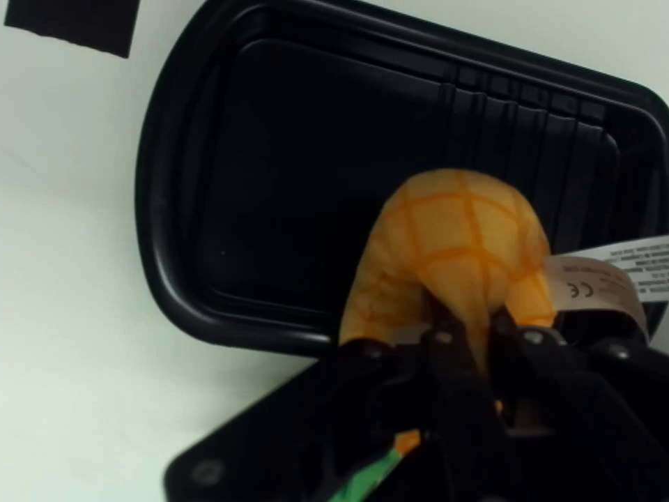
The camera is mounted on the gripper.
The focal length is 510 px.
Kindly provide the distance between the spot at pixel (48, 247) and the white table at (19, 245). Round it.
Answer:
1cm
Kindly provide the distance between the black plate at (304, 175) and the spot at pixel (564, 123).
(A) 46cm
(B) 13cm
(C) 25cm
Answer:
B
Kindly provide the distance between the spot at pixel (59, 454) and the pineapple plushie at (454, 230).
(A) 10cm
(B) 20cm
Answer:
B
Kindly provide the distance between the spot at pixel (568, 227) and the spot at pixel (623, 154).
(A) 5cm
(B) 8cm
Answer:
A
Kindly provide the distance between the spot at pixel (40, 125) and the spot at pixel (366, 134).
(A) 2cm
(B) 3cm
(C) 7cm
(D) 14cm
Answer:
D
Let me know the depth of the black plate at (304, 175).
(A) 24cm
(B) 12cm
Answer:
A
